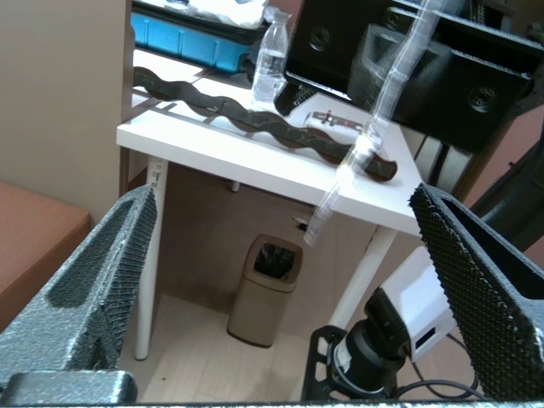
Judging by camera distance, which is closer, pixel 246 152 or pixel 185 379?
pixel 246 152

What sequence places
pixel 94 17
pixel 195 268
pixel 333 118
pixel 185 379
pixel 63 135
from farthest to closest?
pixel 195 268
pixel 185 379
pixel 333 118
pixel 63 135
pixel 94 17

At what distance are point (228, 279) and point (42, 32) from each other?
3.238ft

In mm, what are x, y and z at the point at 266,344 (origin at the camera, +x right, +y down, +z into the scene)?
(-20, 448, 1165)

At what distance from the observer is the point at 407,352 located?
492 millimetres

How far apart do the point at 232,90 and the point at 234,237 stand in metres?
0.78

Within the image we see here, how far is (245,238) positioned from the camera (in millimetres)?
1593

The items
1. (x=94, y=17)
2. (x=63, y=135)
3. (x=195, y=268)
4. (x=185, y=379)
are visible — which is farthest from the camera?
(x=195, y=268)

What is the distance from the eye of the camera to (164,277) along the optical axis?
1.28 meters

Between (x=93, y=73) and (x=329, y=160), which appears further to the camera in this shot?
(x=329, y=160)

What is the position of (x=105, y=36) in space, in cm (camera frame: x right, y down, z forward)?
(-26.5, -26.6, 57.4)

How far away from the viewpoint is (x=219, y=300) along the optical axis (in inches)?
50.14

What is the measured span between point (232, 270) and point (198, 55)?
777mm

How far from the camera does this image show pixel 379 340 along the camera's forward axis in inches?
20.23

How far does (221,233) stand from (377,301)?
1.12 metres

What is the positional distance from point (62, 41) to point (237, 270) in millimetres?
1008

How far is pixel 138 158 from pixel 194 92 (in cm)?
17.6

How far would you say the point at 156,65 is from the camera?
0.93m

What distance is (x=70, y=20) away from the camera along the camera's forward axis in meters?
0.57

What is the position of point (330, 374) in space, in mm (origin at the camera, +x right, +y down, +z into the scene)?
(86, 251, 544)

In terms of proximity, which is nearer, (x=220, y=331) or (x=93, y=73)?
(x=93, y=73)

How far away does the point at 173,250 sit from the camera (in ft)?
4.60

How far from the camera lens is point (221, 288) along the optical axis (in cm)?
132.1
